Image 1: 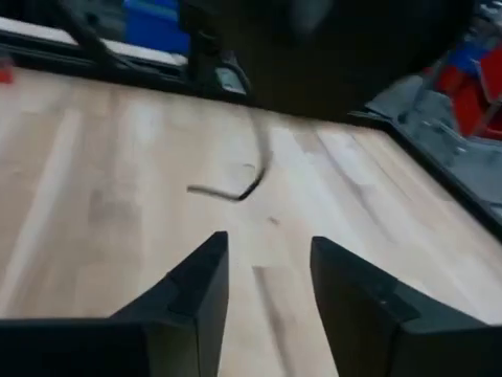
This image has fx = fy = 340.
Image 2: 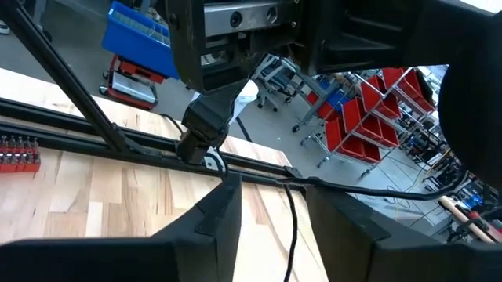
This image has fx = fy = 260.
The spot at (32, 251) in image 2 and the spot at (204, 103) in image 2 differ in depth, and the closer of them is the spot at (32, 251) in image 2.
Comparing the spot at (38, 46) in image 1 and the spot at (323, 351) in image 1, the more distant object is the spot at (38, 46) in image 1.
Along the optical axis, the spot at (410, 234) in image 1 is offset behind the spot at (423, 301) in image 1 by 13 in.
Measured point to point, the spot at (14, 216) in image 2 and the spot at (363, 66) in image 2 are 16 in apart.
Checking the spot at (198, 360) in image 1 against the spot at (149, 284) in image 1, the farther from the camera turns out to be the spot at (149, 284) in image 1.
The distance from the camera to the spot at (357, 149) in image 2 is 130 in.
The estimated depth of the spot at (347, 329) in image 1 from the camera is 3 in.
